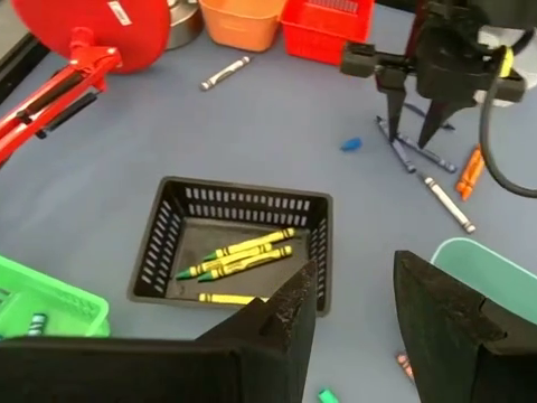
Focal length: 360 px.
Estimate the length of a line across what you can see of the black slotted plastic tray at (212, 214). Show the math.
True span ≈ 15.6 cm
Opposite edges: (143, 238), (331, 256)
Span in the image = √((331 − 143)² + (256 − 238)²) = 189 px
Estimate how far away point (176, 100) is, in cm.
43.7
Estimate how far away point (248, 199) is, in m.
0.34
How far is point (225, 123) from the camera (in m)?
0.43
